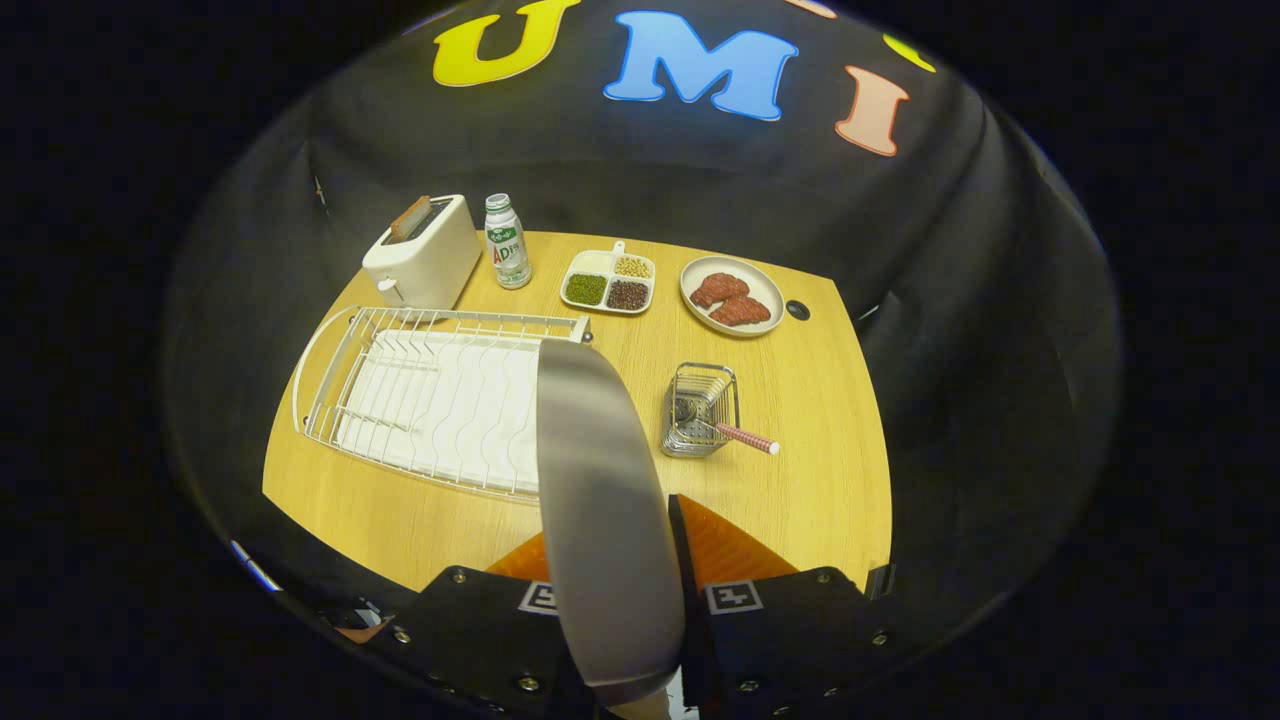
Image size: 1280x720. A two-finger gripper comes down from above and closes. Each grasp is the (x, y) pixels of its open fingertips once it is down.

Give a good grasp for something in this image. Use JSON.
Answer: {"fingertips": [[482, 224], [517, 202]]}

